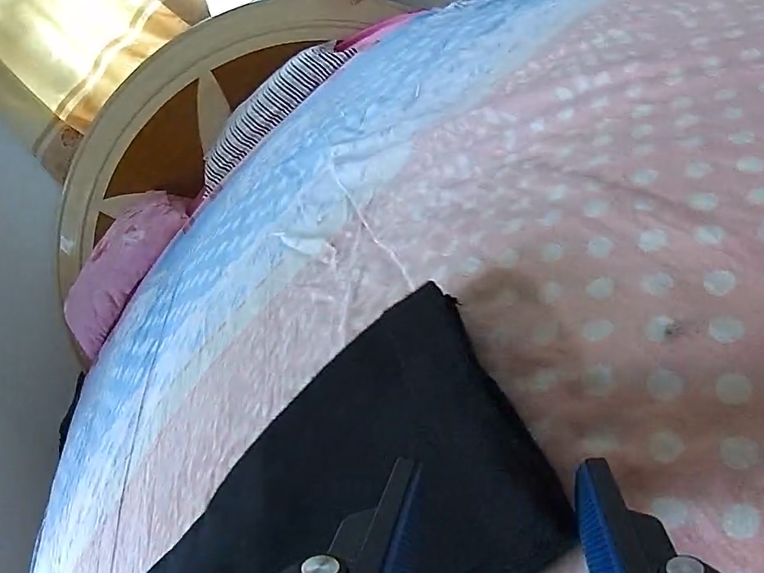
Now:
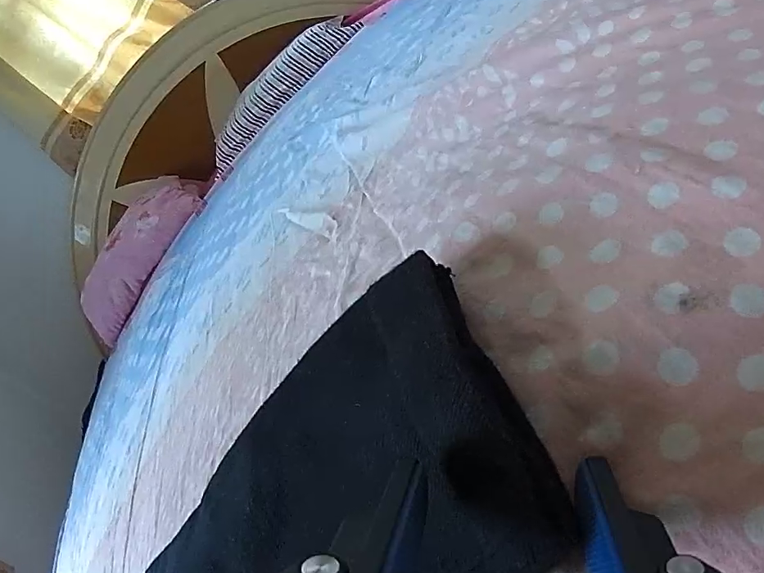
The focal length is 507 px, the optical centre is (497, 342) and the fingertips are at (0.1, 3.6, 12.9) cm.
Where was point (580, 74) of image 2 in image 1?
[578, 122]
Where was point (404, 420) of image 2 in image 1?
[424, 430]
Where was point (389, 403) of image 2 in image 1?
[409, 415]
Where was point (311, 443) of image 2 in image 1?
[327, 454]
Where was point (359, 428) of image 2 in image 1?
[381, 437]
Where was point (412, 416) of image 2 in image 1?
[431, 427]
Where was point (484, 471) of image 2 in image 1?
[491, 474]
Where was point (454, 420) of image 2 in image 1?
[470, 431]
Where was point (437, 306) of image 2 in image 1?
[451, 332]
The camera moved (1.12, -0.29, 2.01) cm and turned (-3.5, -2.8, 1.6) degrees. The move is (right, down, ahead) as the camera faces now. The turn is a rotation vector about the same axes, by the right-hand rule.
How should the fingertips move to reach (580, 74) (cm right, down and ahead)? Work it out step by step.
In image 1: (578, 122)
Lens distortion: too large to triangulate
Depth ≈ 21.5 cm
Right of the camera ≈ 4.0 cm
Down from the camera ≈ -12.8 cm
Offset = (right, down, depth) - fingertips = (4.0, -12.8, 21.5) - (0.1, 3.6, 12.9) = (3.9, -16.4, 8.6) cm
Between the fingers? no
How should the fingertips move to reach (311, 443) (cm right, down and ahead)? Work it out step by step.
In image 1: (327, 454)
Lens distortion: small
Without the rotation = (327, 454) rotated by (3.5, 2.8, -1.6) degrees = (359, 425)
Shift in x = 359 - 311 = 48 px
Pixels from centre = 359 - 497 = -138 px
Depth = (focal length · move right - pixels from centre · move ahead) / shift = (507 · 1.12 - (-138) · 2.01) / 48 = (567.84 - (-277.38)) / 48 = 845.22 / 48 = 17.6 cm
Right of the camera ≈ -6.9 cm
Down from the camera ≈ 3.7 cm
Offset = (right, down, depth) - fingertips = (-6.9, 3.7, 17.6) - (0.1, 3.6, 12.9) = (-7.0, 0.1, 4.7) cm
Between the fingers? no
